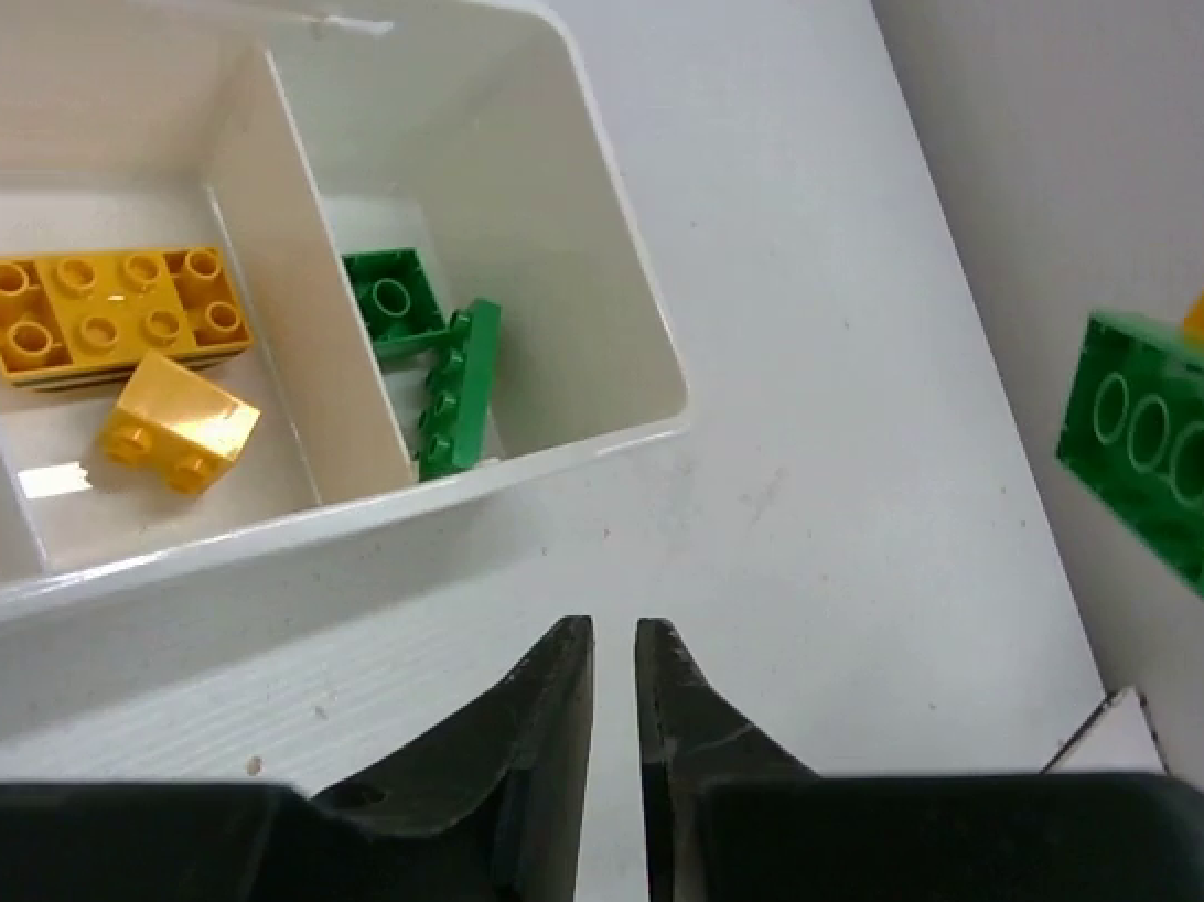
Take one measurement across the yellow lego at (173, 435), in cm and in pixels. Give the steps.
True span: about 2.7 cm
Edge pixels: (156, 466), (205, 380)
Span in the image = sqrt((205 - 156)^2 + (466 - 380)^2) = 99 px
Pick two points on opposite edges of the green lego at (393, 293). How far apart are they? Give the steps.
True span: about 3.5 cm
Edge pixels: (379, 252), (415, 354)
Span in the image = sqrt((415 - 379)^2 + (354 - 252)^2) = 108 px
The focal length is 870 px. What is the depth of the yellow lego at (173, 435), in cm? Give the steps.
Depth = focal length * true span / span in the image = 870 * 2.7 / 99 = 23.7 cm
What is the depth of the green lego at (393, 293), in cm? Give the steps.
Depth = focal length * true span / span in the image = 870 * 3.5 / 108 = 28.2 cm
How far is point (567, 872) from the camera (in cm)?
12.0
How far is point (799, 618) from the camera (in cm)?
42.5
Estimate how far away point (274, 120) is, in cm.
22.9
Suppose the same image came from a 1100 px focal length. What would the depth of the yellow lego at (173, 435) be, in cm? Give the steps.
Depth = focal length * true span / span in the image = 1100 * 2.7 / 99 = 30.0 cm
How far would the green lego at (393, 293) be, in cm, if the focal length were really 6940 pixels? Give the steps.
Depth = focal length * true span / span in the image = 6940 * 3.5 / 108 = 224.9 cm
